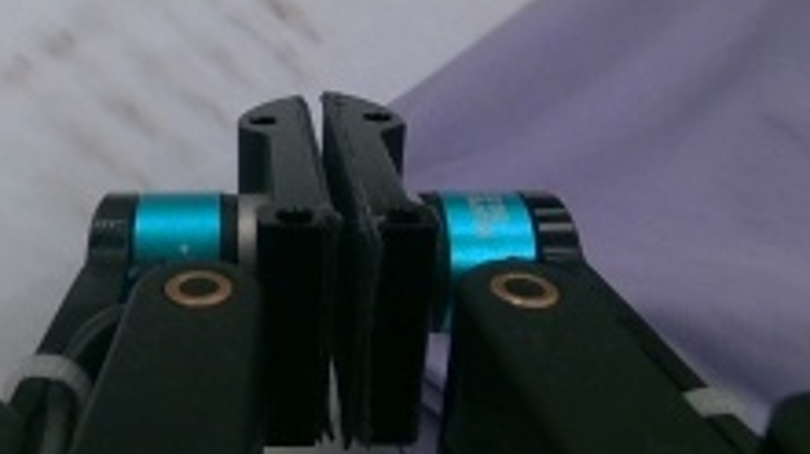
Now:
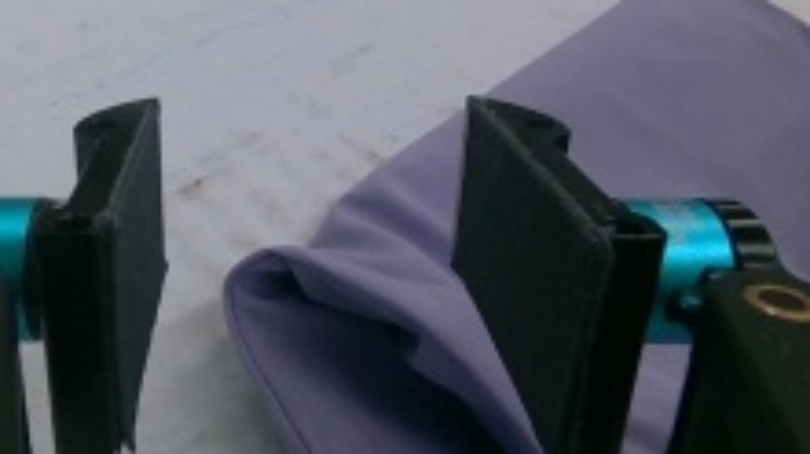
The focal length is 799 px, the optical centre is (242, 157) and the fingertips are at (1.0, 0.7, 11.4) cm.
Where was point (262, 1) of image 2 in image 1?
out of view
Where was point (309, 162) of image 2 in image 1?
[197, 10]
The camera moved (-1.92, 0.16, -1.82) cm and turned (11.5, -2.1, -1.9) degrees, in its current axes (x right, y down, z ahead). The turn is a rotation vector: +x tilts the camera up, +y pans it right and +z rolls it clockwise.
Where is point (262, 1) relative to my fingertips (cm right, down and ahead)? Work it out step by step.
Match in image 1: out of view, so can't triangulate
Estimated depth ≈ 23.7 cm
Right of the camera = (x - centre x) * depth / focal length = (262 - 242) * 23.7 / 799 = 0.6 cm
Down from the camera = (y - centre y) * depth / focal length = (1 - 157) * 23.7 / 799 = -4.6 cm
Offset = (right, down, depth) - fingertips = (0.6, -4.6, 23.7) - (1.0, 0.7, 11.4) = (-0.4, -5.3, 12.3) cm
Between the fingers? no
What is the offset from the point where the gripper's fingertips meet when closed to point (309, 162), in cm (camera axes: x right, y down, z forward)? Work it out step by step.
Match in image 1: (197, 10)
Lens distortion: small
With the camera's turn undone = (197, 10) rotated by (-11.5, 2.1, 1.9) degrees = (229, 171)
Parallax in x = 229 - 309 = -80 px
Pixels from centre = 229 - 242 = -13 px
Depth = (focal length * move right - pixels from centre * move ahead) / parallax = (799 * (-1.92) - (-13) * (-1.82)) / (-80) = (-1534.08 - 23.66) / (-80) = -1557.74 / (-80) = 19.5 cm
Right of the camera = (x - centre x) * depth / focal length = (309 - 242) * 19.5 / 799 = 1.6 cm
Down from the camera = (y - centre y) * depth / focal length = (162 - 157) * 19.5 / 799 = 0.1 cm
Offset = (right, down, depth) - fingertips = (1.6, 0.1, 19.5) - (1.0, 0.7, 11.4) = (0.6, -0.6, 8.1) cm
Between the fingers? no
